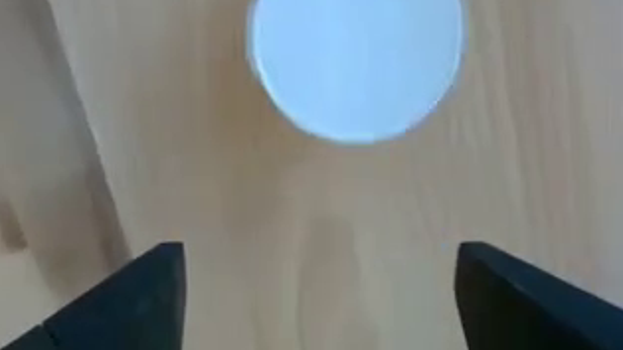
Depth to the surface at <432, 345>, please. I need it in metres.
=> It's about 0.225 metres away.
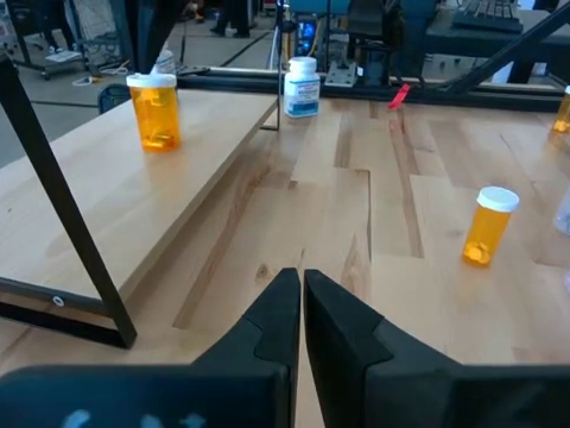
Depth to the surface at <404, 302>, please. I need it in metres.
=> It's about 0.334 metres away.
